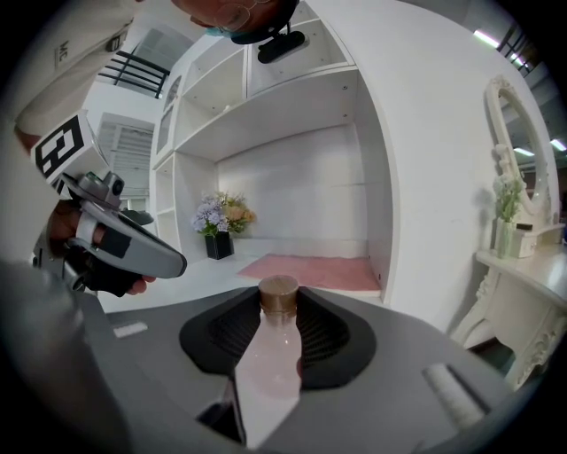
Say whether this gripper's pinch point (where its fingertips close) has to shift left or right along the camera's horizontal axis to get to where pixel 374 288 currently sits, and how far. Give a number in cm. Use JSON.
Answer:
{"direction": "right", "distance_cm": 20.4}

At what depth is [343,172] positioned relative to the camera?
42.8 centimetres

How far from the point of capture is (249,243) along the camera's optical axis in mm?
586

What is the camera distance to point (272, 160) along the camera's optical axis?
20.57 inches

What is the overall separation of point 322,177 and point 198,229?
1.604 feet

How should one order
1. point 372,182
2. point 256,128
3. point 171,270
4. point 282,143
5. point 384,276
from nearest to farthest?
point 171,270, point 384,276, point 372,182, point 256,128, point 282,143

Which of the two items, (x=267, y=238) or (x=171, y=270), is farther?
(x=267, y=238)

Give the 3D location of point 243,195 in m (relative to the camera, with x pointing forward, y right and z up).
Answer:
(0.598, -0.187, 0.135)

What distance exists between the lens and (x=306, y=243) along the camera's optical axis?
0.492 m

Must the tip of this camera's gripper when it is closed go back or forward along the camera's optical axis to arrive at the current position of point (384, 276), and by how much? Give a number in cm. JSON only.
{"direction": "forward", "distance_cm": 12.0}

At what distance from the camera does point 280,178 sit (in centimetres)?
51.9

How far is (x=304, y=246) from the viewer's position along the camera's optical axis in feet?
1.624

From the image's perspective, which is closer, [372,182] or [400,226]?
[400,226]

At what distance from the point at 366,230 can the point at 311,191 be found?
23.7 centimetres

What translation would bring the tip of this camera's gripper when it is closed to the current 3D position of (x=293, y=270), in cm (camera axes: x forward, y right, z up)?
(27.9, 3.7, -8.2)

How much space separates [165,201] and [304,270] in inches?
30.53

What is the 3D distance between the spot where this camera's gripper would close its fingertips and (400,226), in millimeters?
234

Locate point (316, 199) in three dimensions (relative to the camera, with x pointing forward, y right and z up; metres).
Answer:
(0.475, 0.121, 0.090)

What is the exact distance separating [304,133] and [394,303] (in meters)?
0.593

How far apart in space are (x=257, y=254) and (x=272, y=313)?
499 millimetres

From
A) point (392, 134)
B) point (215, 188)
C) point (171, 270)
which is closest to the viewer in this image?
point (171, 270)

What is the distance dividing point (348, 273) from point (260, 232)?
0.389m

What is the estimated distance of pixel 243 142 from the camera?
48.6 cm

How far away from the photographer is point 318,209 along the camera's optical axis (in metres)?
0.476

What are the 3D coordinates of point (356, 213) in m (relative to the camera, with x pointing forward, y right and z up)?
(0.426, 0.251, 0.039)

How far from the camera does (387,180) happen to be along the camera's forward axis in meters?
0.207

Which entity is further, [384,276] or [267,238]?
[267,238]
